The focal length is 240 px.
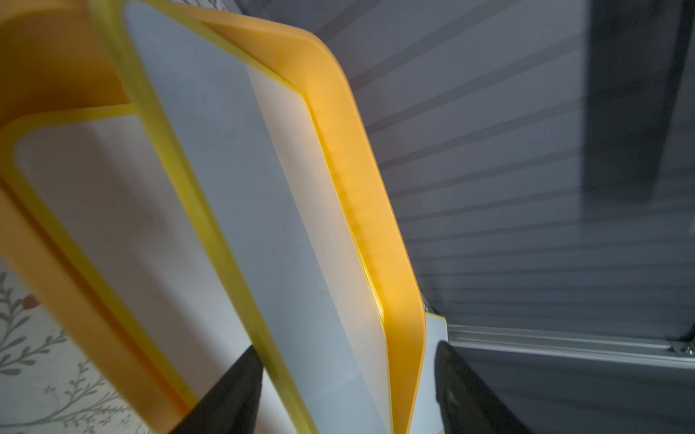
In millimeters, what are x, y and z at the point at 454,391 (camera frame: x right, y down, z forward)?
(34, 52, 77)

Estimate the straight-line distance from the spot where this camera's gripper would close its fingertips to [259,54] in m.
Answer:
0.19

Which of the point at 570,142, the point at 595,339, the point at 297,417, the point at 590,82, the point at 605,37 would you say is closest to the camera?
the point at 297,417

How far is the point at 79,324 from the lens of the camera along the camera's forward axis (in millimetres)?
81

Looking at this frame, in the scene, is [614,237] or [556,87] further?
[614,237]

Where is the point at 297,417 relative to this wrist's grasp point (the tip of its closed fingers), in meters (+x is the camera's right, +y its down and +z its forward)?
(-0.021, 0.027, 0.005)

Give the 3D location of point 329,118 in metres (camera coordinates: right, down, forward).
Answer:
(-0.018, -0.098, 0.259)

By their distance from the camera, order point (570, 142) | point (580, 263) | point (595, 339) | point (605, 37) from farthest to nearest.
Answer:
point (595, 339), point (580, 263), point (570, 142), point (605, 37)

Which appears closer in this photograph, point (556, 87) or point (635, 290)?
point (556, 87)

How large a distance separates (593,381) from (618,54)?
1.902 feet

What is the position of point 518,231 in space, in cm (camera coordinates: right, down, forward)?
(26.4, 2.2, 37.4)

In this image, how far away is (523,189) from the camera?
0.32 meters

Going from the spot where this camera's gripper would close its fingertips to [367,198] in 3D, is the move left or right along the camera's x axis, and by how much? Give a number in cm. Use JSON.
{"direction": "right", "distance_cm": 2.4}

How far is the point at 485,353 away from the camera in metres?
0.60

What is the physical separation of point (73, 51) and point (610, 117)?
40.1cm

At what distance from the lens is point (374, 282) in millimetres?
325

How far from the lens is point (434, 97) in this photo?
0.28 meters

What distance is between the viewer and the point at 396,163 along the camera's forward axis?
353 millimetres

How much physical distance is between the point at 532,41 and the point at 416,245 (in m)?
0.32

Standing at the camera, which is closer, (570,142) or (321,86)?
(321,86)

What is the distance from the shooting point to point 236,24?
0.14 metres

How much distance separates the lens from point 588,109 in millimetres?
243

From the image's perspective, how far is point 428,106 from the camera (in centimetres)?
28.5

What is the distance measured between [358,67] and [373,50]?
24 millimetres

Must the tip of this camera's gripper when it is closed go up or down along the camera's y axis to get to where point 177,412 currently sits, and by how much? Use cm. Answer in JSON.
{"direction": "down", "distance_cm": 2.4}

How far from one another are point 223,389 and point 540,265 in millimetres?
496

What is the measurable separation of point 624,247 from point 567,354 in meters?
0.32
